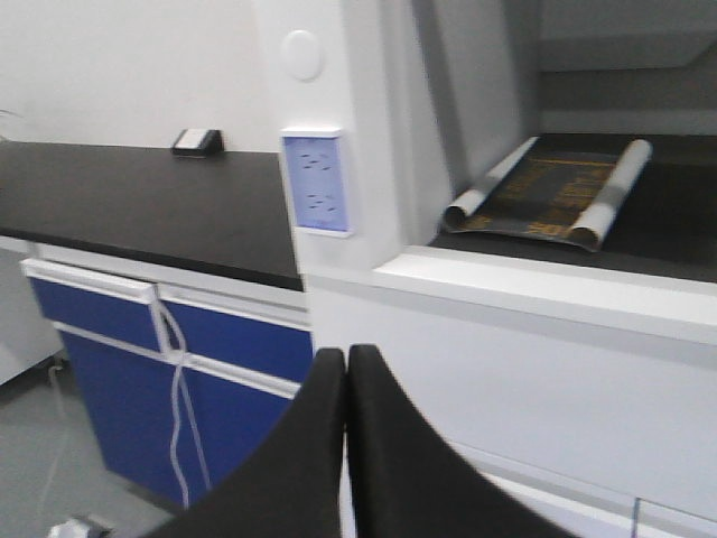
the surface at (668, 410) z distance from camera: 20 inches
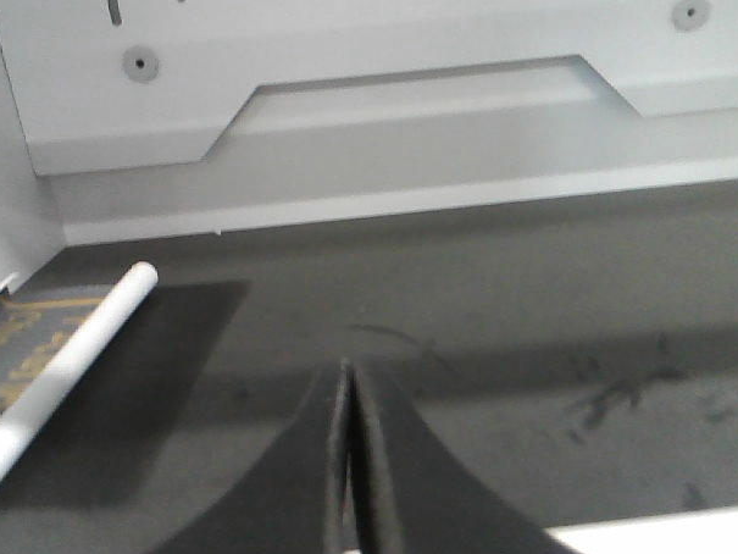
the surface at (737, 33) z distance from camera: 37 inches
